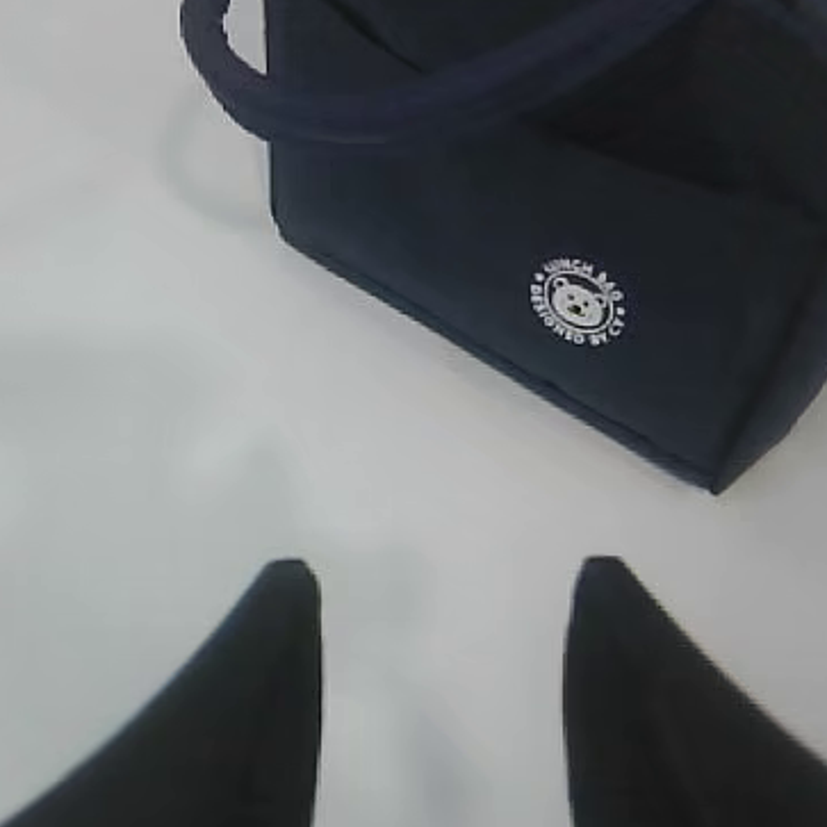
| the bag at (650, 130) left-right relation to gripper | Right |
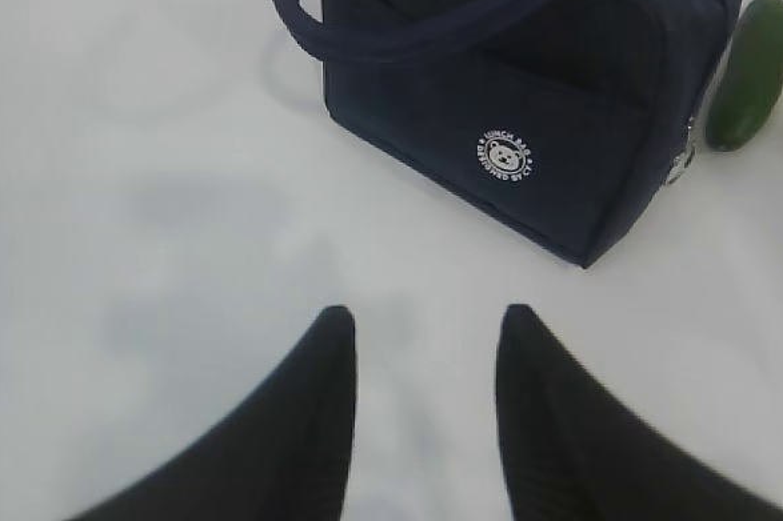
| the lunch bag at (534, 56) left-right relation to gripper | Right |
